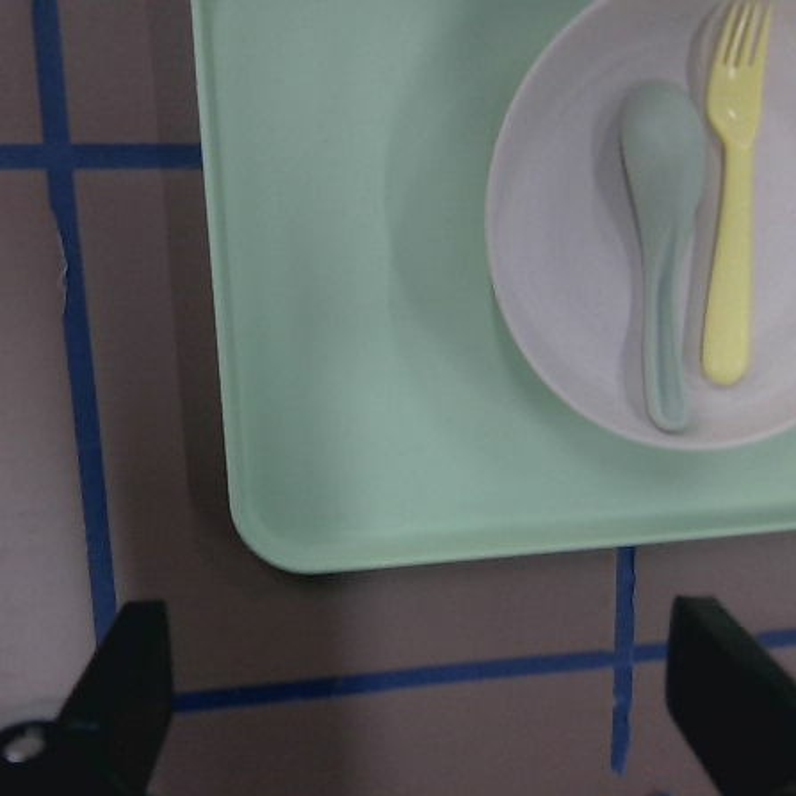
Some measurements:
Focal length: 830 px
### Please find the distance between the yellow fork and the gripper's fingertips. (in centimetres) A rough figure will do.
around 30 cm

